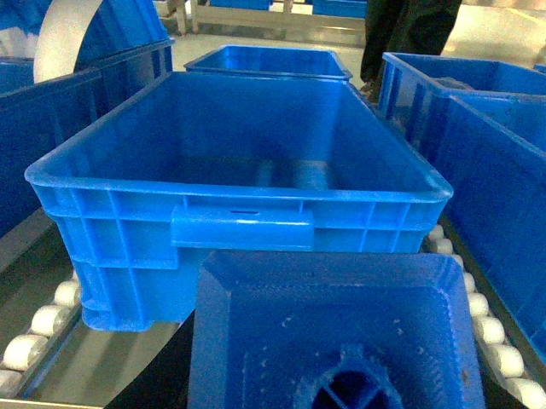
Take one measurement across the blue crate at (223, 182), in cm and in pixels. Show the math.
Real size ≈ 33.2 cm
Edges: (60, 231), (391, 133)
Apparent size = √((391 - 60)² + (231 - 133)²) = 345 px
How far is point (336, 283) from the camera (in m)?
0.064
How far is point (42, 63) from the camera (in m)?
0.561
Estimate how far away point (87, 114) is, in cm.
57.6
